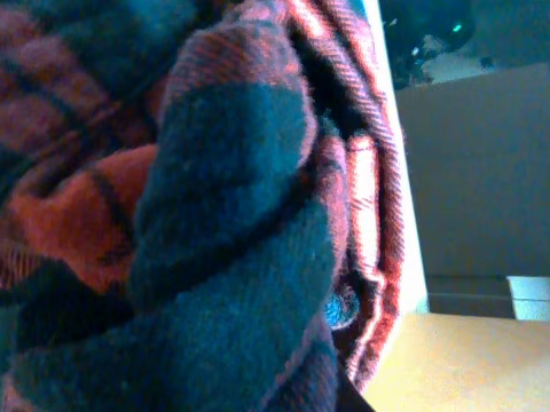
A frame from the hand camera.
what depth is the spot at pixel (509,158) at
943 mm
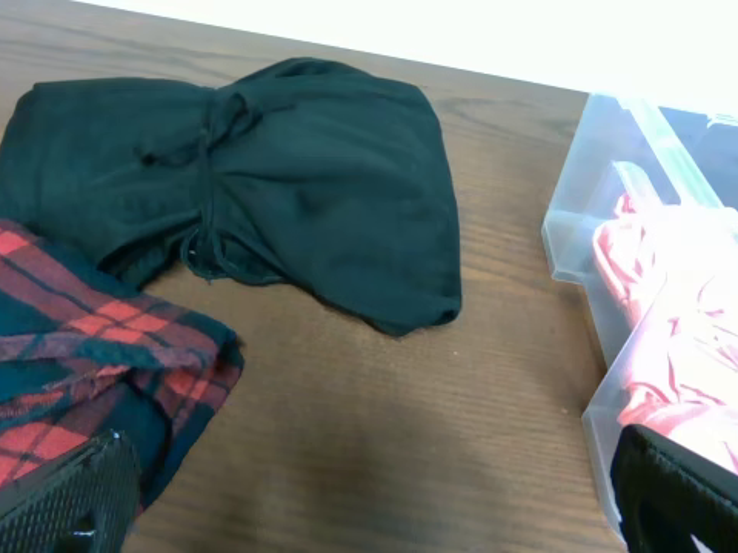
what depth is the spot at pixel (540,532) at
222 mm
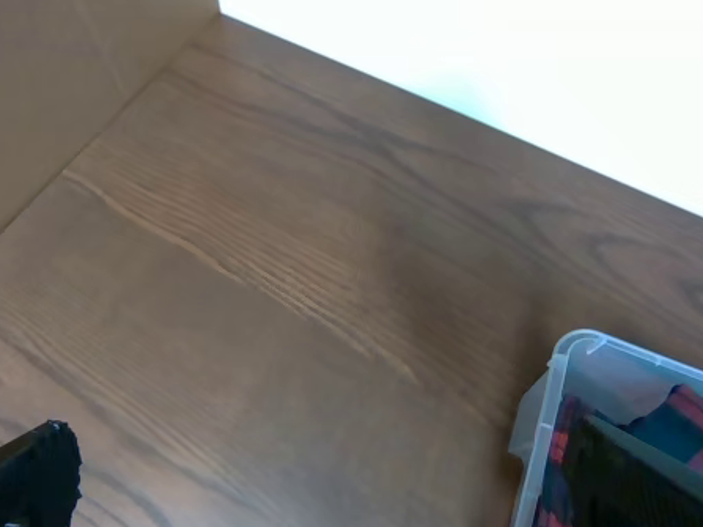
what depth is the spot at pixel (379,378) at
532 mm
